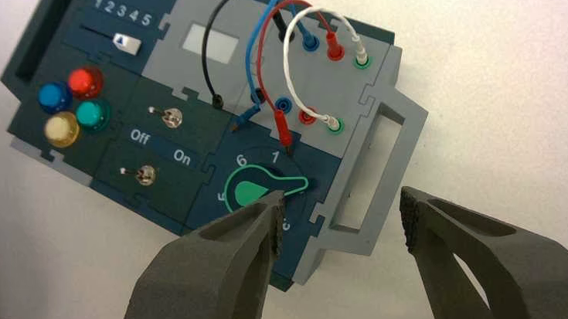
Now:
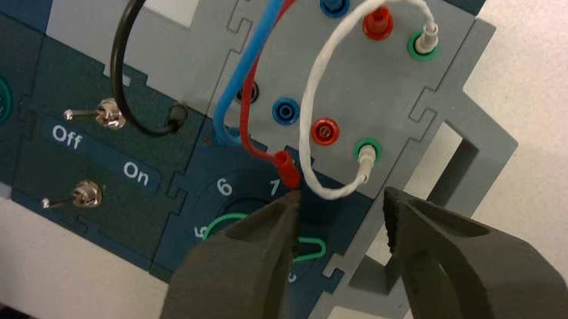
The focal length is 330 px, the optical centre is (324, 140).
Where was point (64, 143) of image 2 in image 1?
[137, 141]
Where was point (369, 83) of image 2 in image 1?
[333, 84]
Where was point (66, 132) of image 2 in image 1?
[140, 133]
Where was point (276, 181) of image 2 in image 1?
[276, 153]
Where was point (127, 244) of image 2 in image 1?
[167, 213]
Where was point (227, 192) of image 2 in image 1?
[243, 164]
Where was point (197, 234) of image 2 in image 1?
[219, 198]
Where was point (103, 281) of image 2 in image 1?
[124, 299]
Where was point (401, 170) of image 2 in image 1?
[357, 137]
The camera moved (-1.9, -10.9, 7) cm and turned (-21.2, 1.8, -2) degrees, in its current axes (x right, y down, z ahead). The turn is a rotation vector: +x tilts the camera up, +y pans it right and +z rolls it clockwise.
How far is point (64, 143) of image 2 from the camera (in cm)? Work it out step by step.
Same point in image 1: (137, 141)
Lens distortion: small
Without the rotation = (137, 141) rotated by (21.2, -1.8, 2) degrees = (110, 4)
Disparity in y = 4 - 143 = -139 px
Pixels from centre = 4 - 140 = -136 px
Depth = (focal length * move down - pixels from centre * move ahead) / disparity = (330 * (-10.9) - (-136) * 7) / (-139) = (-3597 - (-952)) / (-139) = -2645 / (-139) = 19.0 cm
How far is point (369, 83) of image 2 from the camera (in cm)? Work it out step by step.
Same point in image 1: (333, 84)
Lens distortion: small
Without the rotation = (333, 84) rotated by (21.2, -1.8, 2) degrees = (328, -57)
Disparity in y = -57 - 83 = -140 px
Pixels from centre = -57 - 140 = -197 px
Depth = (focal length * move down - pixels from centre * move ahead) / disparity = (330 * (-10.9) - (-197) * 7) / (-140) = (-3597 - (-1379)) / (-140) = -2218 / (-140) = 15.8 cm
